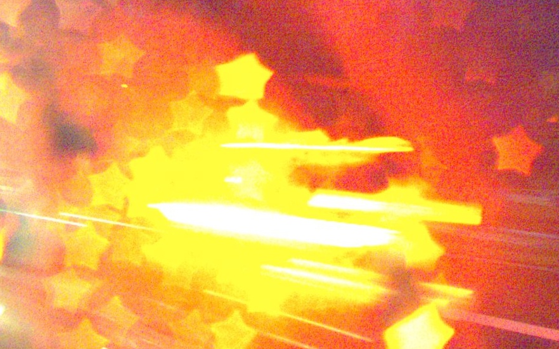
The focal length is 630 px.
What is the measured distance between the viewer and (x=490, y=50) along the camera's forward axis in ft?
71.7

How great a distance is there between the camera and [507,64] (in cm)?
2324

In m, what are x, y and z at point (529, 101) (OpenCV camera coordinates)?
(9.19, -2.63, 22.89)

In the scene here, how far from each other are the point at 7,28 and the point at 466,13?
144ft

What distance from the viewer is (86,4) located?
128 feet

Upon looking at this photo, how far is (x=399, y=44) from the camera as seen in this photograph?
23.4 metres

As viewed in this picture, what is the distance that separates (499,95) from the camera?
84.2 ft

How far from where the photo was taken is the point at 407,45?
76.3ft

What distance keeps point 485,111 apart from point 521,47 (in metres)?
2.71

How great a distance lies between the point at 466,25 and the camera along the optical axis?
22387mm

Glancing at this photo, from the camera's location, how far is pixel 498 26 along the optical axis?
2304 centimetres

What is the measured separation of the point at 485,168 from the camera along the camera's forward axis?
25.2 m

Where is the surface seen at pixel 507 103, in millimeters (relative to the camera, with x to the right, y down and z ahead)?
(8469, -2576, 23210)

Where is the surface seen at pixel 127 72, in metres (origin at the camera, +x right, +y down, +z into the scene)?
(-9.52, -6.26, 39.46)
